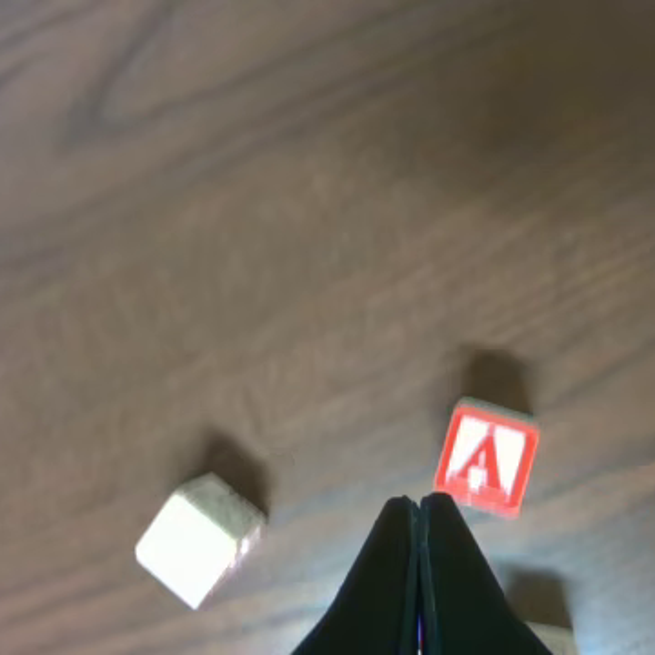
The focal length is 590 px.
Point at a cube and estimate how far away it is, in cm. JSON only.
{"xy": [204, 530], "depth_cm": 21.3}
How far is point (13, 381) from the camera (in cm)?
25.9
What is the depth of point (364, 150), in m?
0.242
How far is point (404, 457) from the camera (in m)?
0.234
